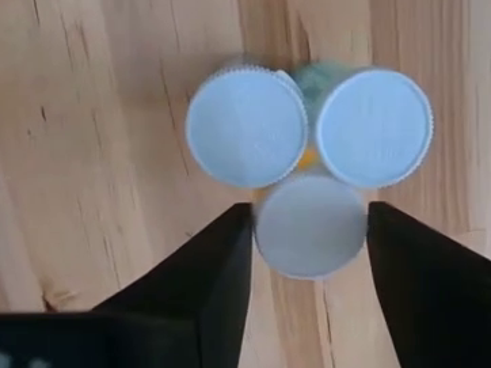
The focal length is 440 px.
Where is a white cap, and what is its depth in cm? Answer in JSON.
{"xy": [246, 125], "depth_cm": 9.4}
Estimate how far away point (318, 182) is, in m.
0.099
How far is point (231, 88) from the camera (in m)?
0.092
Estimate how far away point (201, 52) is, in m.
0.151
